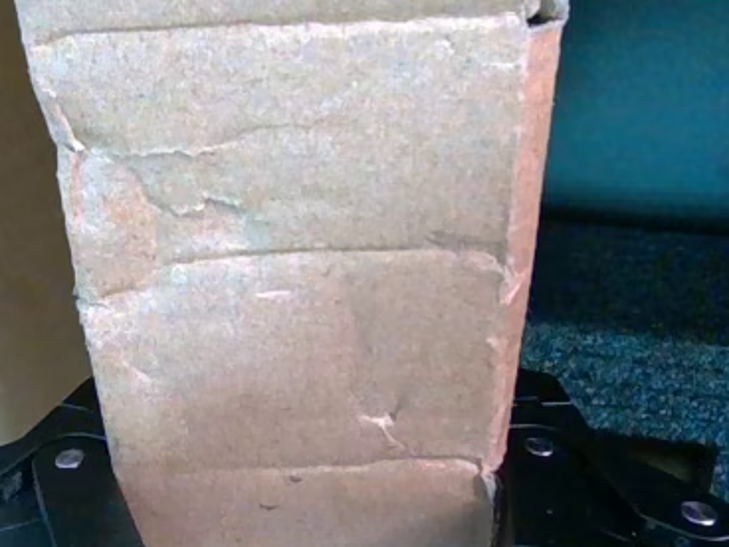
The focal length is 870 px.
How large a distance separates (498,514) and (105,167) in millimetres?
72

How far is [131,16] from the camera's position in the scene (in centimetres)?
9.3

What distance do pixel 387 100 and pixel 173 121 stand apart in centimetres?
2.4

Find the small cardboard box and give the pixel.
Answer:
(302, 292)

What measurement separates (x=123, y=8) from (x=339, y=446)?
0.203 feet

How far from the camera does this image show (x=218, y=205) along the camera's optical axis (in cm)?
10.2

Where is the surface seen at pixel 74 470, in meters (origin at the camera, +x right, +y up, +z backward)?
(-0.041, -0.028, -0.117)

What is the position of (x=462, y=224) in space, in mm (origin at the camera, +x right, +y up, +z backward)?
(11, 6, -104)

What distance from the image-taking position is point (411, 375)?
113mm

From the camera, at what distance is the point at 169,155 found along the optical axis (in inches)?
3.90

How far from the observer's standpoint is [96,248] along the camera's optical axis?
103mm

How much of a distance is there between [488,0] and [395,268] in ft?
0.105

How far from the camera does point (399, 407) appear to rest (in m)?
0.115

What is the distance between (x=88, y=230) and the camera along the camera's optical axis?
102 millimetres

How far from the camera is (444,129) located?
9.9 centimetres
